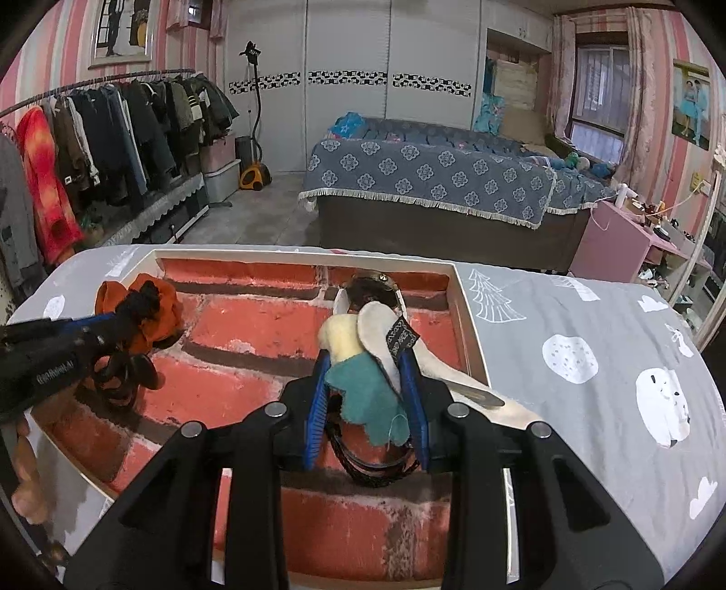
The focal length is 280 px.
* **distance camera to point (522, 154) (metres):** 2.3
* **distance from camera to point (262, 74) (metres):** 2.4
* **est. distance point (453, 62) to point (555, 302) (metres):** 3.4
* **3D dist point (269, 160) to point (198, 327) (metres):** 3.4
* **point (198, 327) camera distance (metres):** 0.2
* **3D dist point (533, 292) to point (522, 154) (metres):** 2.9
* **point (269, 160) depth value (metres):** 3.1
